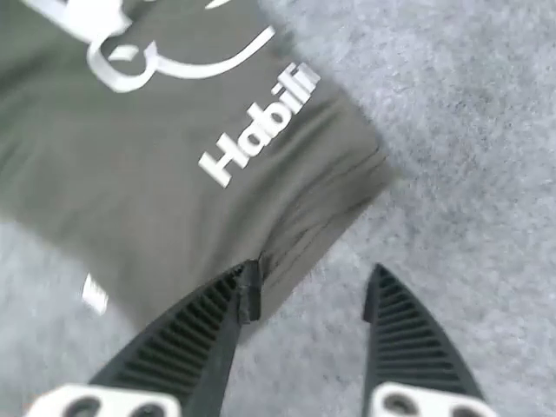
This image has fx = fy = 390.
**Question:** distance camera point (429, 164)
(Unit: millimetres) Answer in JSON.
**Answer:** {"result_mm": 230}

**Question:** distance camera point (425, 165)
(Unit: millimetres) Answer in JSON.
**Answer:** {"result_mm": 230}

**Question:** distance camera point (524, 67)
(Unit: millimetres) Answer in JSON.
**Answer:** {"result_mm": 226}

**Question:** distance camera point (144, 201)
(Unit: millimetres) Answer in JSON.
**Answer:** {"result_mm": 210}

